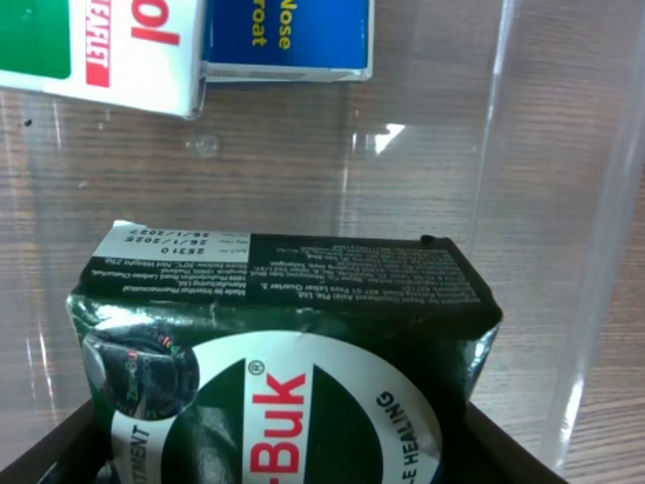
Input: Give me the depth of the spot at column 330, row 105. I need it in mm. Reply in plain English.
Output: Somewhere near 165 millimetres.
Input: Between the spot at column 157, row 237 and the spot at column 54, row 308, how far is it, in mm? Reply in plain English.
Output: roughly 99 millimetres
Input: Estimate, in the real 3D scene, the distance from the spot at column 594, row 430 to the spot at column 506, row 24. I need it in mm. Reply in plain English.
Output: ~229 millimetres
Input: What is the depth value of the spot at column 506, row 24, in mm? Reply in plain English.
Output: Estimated at 181 millimetres.
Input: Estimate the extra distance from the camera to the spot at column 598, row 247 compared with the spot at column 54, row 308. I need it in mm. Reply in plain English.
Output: 83 millimetres behind.
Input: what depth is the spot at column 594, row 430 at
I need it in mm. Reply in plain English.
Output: That's 270 millimetres.
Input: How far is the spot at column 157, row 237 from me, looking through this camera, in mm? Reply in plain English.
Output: It's roughly 77 millimetres from the lens.
